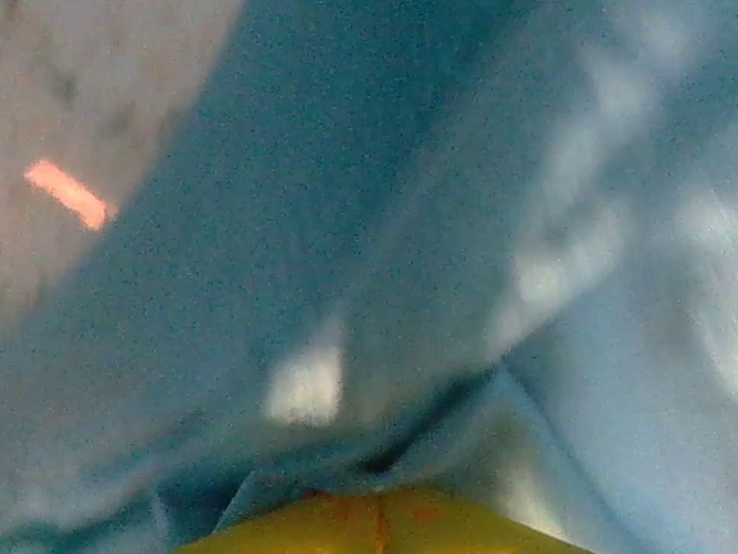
Q: Please say whether the shirt fabric at (571, 154) lies to the right of the robot's hand. (yes/no)
A: yes
Q: What vertical jog, in the gripper frame, puts the fingertips in line with the shirt fabric at (571, 154)? Tell me briefly.
A: Go 2.2 inches up.
Q: Please report the distance between the lens and the shirt fabric at (571, 154). Tell me briefly.
A: Maybe 2.7 inches.
